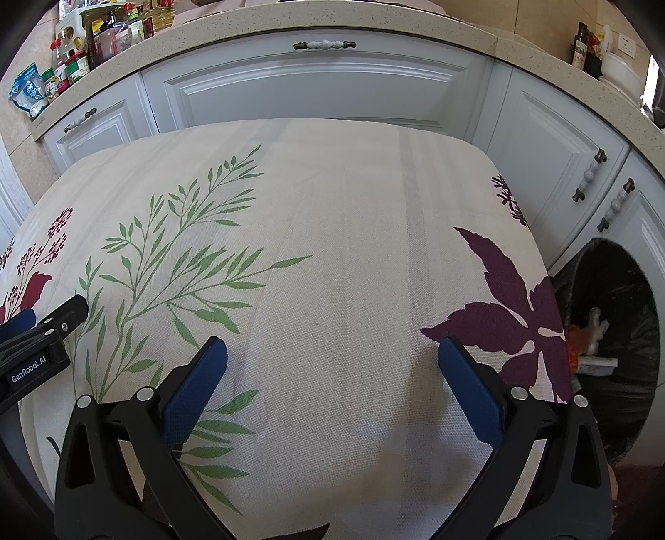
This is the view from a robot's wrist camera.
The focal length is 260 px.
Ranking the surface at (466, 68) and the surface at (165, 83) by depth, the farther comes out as the surface at (466, 68).
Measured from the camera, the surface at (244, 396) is 4 inches away.
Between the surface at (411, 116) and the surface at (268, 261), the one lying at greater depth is the surface at (411, 116).
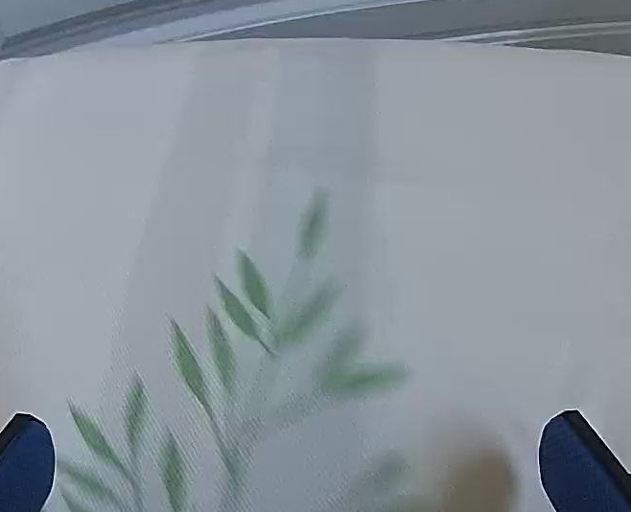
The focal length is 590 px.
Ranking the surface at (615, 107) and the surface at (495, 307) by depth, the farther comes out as the surface at (615, 107).
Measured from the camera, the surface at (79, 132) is 7 inches away.
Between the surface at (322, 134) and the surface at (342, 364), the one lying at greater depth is the surface at (322, 134).
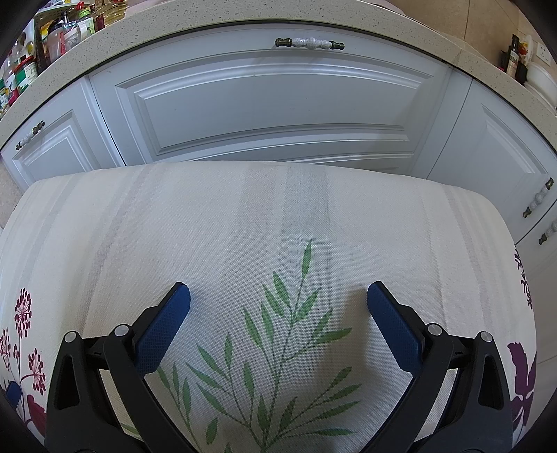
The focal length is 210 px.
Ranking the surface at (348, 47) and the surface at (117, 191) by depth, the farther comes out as the surface at (348, 47).
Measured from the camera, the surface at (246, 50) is 10 inches away.
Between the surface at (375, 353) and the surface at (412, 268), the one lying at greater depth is the surface at (412, 268).
